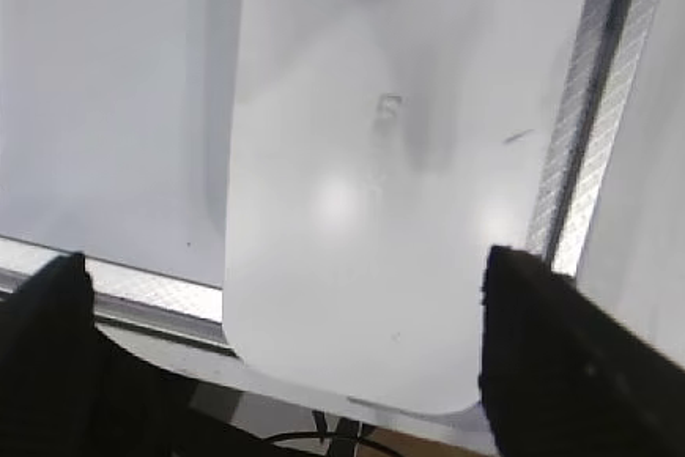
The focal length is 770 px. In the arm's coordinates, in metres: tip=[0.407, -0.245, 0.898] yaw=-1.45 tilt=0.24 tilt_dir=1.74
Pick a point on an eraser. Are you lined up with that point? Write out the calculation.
Eraser: at (413, 104)
Going straight down, the gripper lands at: (323, 188)
Offset right in the picture ≈ 0.016 m
Offset up in the picture ≈ 0.019 m
Picture right, in the arm's axes = (cos(yaw), sin(yaw)) = (cos(-1.45), sin(-1.45)) = (0.121, -0.993)
Picture up, in the arm's axes = (-sin(yaw), cos(yaw)) = (0.993, 0.121)
Move = offset right × picture right + offset up × picture up = 0.016 × (0.121, -0.993) + 0.019 × (0.993, 0.121) = (0.021, -0.014) m
New position = tip + move = (0.407, -0.245) + (0.021, -0.014) = (0.428, -0.259) m
Length of the move = √(0.021² + (-0.014)²) = 0.025 m
Lined up (within 0.02 m)? 0.025 ≥ 0.02, so no
